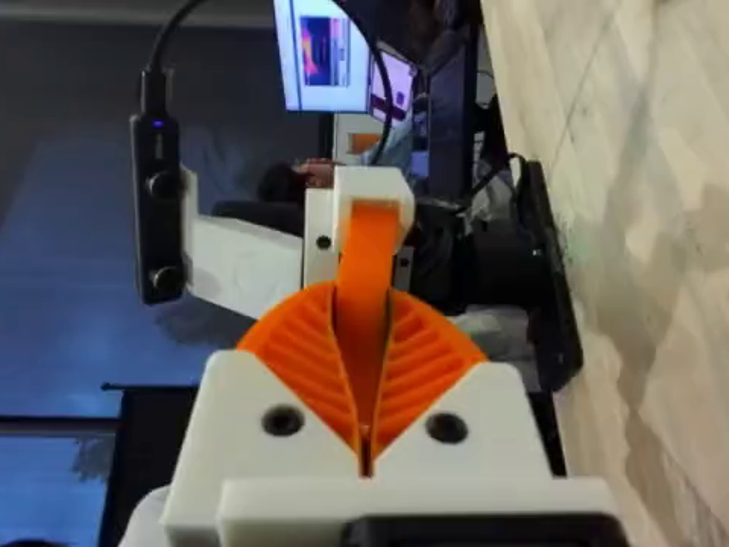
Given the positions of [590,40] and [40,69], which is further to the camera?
[40,69]

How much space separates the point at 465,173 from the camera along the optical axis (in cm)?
83.4

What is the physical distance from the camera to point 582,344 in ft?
1.325

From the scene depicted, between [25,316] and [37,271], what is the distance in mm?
195

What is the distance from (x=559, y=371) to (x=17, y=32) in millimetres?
2602

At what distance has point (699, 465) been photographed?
0.271m

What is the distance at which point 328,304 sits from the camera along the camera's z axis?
158 millimetres

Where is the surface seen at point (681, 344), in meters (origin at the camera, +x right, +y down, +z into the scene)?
(0.162, 0.036, 0.289)

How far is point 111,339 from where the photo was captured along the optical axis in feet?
7.588

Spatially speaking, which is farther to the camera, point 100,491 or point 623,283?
point 100,491

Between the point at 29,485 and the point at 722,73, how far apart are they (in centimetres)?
261.9

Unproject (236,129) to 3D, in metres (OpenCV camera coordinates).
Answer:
(-0.563, -0.631, 2.415)

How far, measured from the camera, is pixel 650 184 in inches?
12.62

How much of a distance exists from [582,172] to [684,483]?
0.222 metres

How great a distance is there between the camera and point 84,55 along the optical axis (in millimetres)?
2251

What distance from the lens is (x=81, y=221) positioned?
7.484ft

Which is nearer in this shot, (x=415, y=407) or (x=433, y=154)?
(x=415, y=407)

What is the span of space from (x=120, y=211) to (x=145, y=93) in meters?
2.183

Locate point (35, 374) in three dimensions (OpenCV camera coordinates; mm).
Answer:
(-1362, 419, 2274)

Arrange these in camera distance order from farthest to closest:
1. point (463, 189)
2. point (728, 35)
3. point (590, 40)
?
point (463, 189) > point (590, 40) > point (728, 35)

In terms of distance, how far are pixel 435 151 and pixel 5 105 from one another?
6.740 feet

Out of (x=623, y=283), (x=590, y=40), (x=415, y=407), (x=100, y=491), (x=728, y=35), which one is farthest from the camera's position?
(x=100, y=491)

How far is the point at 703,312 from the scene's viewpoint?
0.271 m
